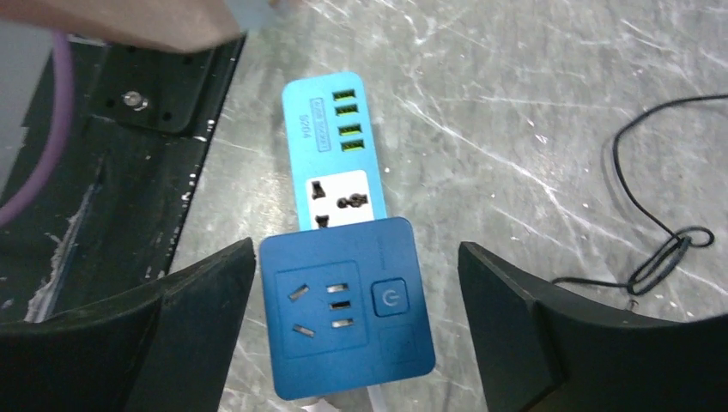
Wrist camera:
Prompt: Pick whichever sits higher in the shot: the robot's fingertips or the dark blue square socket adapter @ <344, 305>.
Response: the robot's fingertips

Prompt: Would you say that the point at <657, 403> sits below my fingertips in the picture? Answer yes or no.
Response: yes

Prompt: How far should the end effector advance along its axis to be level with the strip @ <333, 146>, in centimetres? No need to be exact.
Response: 8

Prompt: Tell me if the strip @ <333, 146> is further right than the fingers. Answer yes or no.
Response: no

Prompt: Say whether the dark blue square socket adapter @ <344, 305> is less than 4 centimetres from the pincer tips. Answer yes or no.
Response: yes

